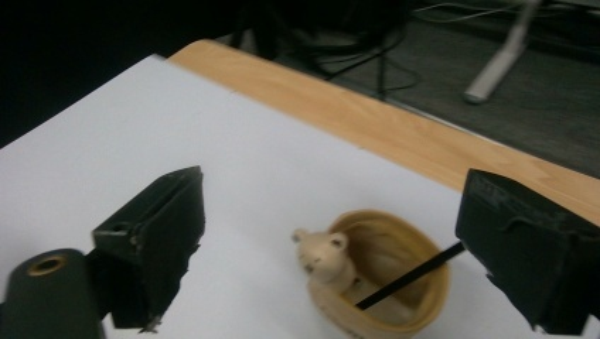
### what's the real distance the thin black stick @ (409, 277) to pixel (261, 116)
In centimetres, please. A rough figure will do. Tell me briefly.
Approximately 26cm.

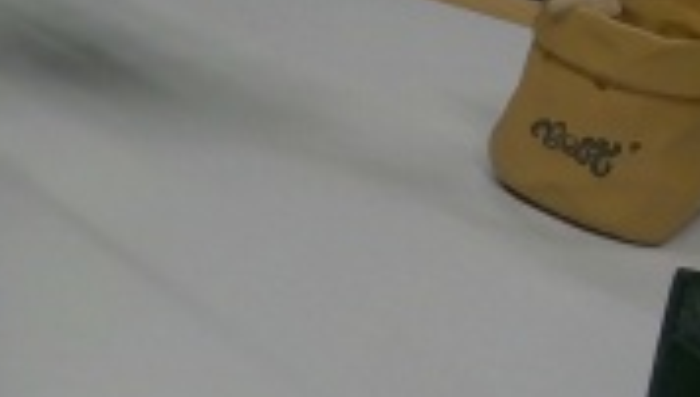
### what's the real distance the tan fabric pouch @ (631, 100) to pixel (289, 72)
In centimetres, please. A rough figure will do. Tell me briefly.
Approximately 19cm.

